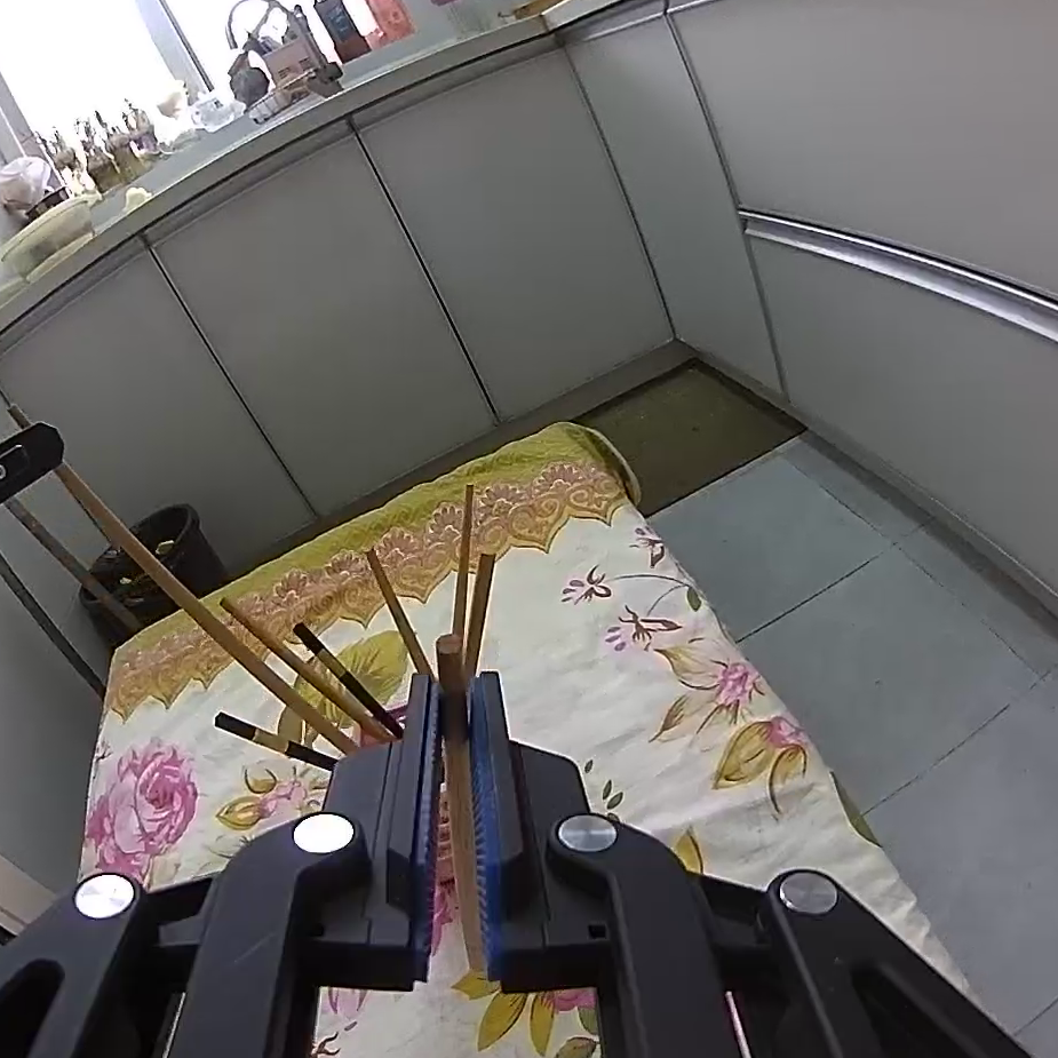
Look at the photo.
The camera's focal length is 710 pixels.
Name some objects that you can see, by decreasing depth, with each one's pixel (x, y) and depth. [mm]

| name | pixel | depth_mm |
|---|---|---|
| dark floor mat | [685, 429] | 1249 |
| black trash bin | [191, 557] | 1099 |

